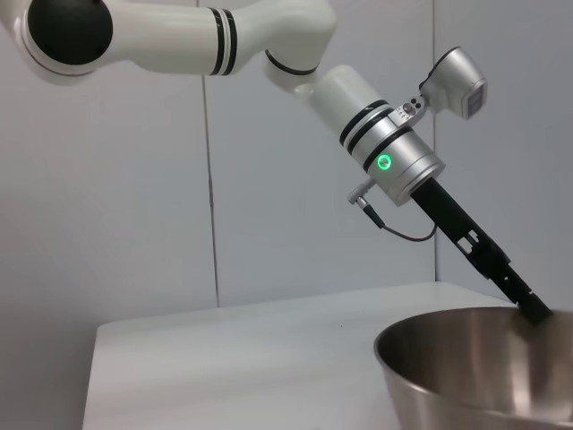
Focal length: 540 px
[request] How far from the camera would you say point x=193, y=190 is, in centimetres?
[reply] 88.8
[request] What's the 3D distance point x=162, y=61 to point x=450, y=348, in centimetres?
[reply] 37.2
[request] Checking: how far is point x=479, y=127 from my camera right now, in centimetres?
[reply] 89.3
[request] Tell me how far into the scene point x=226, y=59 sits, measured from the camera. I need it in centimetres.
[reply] 50.6
